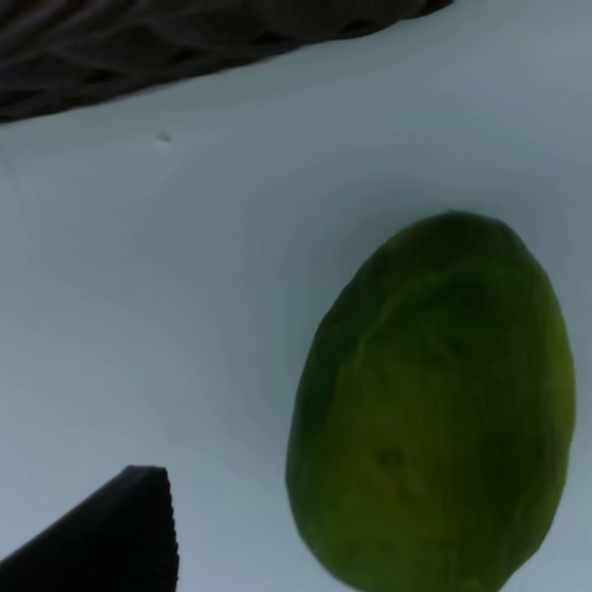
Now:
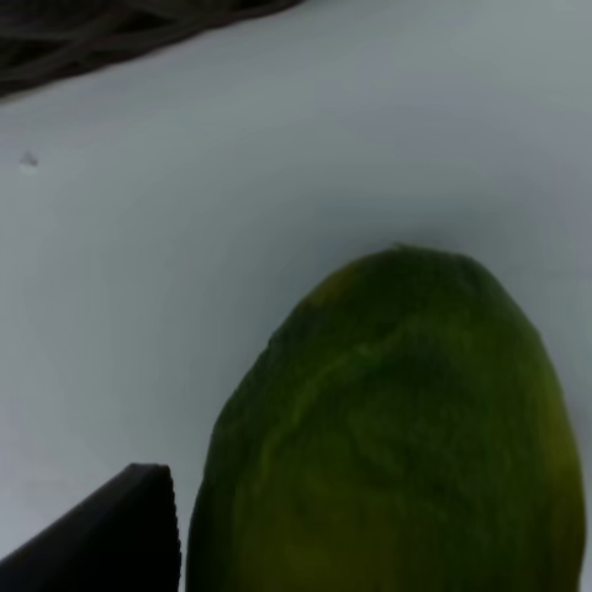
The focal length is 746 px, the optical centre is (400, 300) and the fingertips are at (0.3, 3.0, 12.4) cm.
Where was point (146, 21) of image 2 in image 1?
[269, 37]
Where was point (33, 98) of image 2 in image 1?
[170, 91]
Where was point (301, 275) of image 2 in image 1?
[369, 235]
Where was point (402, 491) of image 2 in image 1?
[452, 371]
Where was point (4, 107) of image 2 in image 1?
[144, 96]
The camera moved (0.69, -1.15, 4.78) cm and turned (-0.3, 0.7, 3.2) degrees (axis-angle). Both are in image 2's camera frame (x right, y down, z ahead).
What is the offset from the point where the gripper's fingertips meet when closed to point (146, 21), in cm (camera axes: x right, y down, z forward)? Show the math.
Same point in image 1: (269, 37)
Lens distortion: small
With the camera's turn undone = (269, 37) rotated by (0.3, -0.7, -3.2) degrees = (245, 40)
Shift in x = 245 - 146 = 99 px
Pixels from centre = 245 - 400 = -155 px
Depth = (focal length · move right - pixels from centre · move ahead) / shift = (746 · 0.69 - (-155) · 4.78) / 99 = (514.74 - (-740.9)) / 99 = 1255.64 / 99 = 12.7 cm
Right of the camera = (x - centre x) · depth / focal length = (146 - 400) · 12.7 / 746 = -4.3 cm
Down from the camera = (y - centre y) · depth / focal length = (21 - 300) · 12.7 / 746 = -4.7 cm
Offset = (right, down, depth) - fingertips = (-4.3, -4.7, 12.7) - (0.3, 3.0, 12.4) = (-4.6, -7.7, 0.3) cm
Between the fingers? no
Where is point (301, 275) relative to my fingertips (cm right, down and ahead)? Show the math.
Same point in image 1: (369, 235)
Lens distortion: small
With the camera's turn undone = (369, 235) rotated by (0.3, -0.7, -3.2) degrees = (356, 233)
Shift in x = 356 - 301 = 55 px
Pixels from centre = 356 - 400 = -44 px
Depth = (focal length · move right - pixels from centre · move ahead) / shift = (746 · 0.69 - (-44) · 4.78) / 55 = (514.74 - (-210.32)) / 55 = 725.06 / 55 = 13.2 cm
Right of the camera = (x - centre x) · depth / focal length = (301 - 400) · 13.2 / 746 = -1.8 cm
Down from the camera = (y - centre y) · depth / focal length = (275 - 300) · 13.2 / 746 = -0.4 cm
Offset = (right, down, depth) - fingertips = (-1.8, -0.4, 13.2) - (0.3, 3.0, 12.4) = (-2.1, -3.4, 0.8) cm
Between the fingers? no
